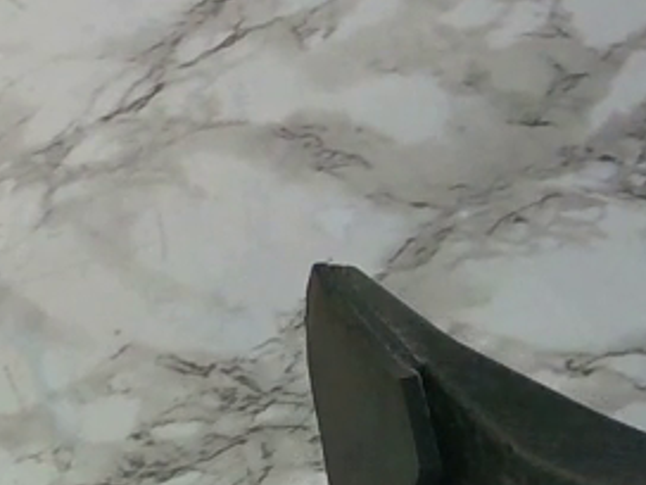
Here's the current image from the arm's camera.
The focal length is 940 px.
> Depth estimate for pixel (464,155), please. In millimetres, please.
375 mm.
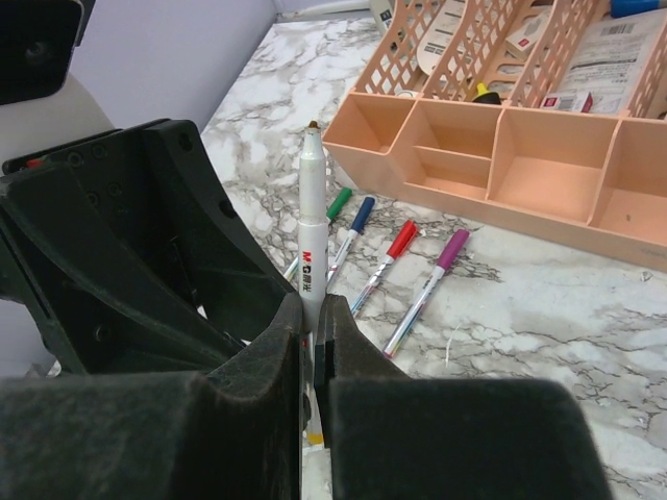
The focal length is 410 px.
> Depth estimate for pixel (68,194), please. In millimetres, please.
128 mm.
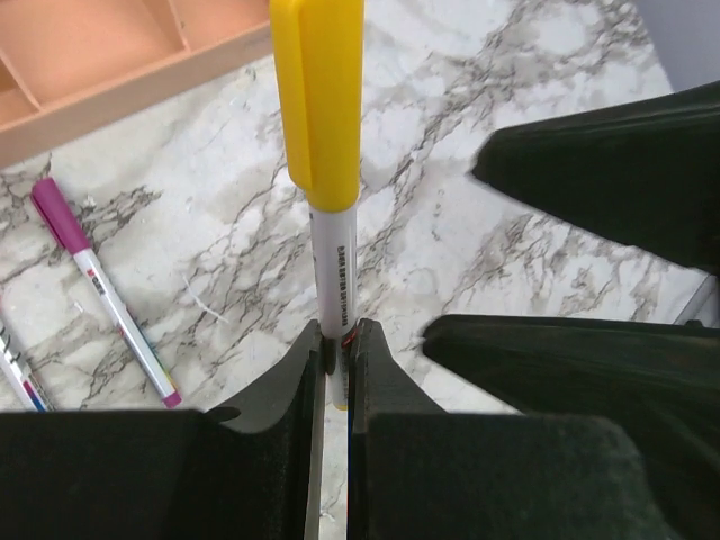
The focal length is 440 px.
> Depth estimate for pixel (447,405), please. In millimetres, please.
343 mm.
